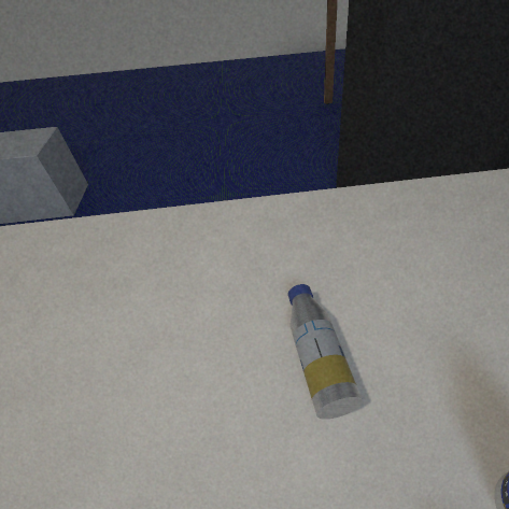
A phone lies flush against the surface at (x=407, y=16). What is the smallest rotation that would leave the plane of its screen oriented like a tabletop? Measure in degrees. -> 90
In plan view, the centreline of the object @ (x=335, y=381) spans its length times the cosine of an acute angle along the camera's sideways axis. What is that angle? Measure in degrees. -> 80
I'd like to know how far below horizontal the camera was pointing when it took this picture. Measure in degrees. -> 45
